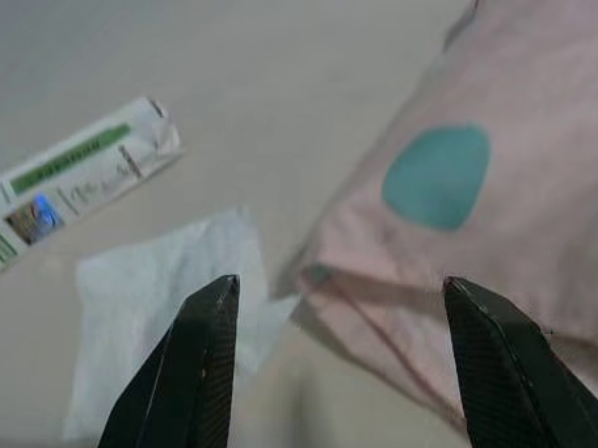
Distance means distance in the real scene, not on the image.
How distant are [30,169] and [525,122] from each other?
0.269 m

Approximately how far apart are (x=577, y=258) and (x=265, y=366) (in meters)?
0.143

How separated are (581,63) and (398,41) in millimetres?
200

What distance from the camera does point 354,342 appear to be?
24.0 centimetres

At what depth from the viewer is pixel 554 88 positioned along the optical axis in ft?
0.650

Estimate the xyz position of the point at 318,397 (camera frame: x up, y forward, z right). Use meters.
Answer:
(-0.078, 0.241, 0.009)

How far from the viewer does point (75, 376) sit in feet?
0.869

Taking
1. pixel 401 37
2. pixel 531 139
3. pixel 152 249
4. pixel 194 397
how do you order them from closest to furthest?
pixel 194 397 → pixel 531 139 → pixel 152 249 → pixel 401 37

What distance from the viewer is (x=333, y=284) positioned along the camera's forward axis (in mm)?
227

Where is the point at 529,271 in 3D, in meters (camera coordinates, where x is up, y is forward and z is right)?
(-0.017, 0.193, 0.083)

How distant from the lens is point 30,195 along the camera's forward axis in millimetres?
302

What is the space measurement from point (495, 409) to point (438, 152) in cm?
13.3

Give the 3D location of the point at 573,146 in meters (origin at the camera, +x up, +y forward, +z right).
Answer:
(0.027, 0.182, 0.094)

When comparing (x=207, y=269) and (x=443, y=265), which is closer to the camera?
(x=443, y=265)

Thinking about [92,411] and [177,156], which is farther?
[177,156]

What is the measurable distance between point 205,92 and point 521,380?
1.108ft

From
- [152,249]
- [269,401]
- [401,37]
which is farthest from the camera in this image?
[401,37]

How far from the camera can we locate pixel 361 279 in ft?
0.740

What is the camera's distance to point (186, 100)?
0.377 metres

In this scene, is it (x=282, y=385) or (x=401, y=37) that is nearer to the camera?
(x=282, y=385)

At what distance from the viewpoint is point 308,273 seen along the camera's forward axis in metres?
0.217

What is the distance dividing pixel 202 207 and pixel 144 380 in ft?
0.789

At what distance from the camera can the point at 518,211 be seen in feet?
0.618
